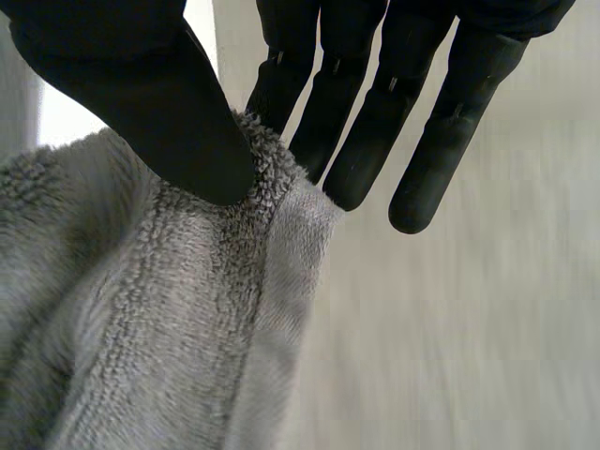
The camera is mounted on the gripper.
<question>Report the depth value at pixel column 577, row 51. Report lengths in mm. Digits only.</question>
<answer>560</answer>
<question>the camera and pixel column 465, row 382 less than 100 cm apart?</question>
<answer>yes</answer>
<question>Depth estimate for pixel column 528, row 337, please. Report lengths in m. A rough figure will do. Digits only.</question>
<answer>0.51</answer>
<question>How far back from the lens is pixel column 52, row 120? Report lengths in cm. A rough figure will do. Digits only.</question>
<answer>27</answer>
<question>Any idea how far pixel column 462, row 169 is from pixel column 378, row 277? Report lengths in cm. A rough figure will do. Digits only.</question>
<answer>21</answer>
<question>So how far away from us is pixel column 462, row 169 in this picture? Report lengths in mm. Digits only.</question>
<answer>568</answer>
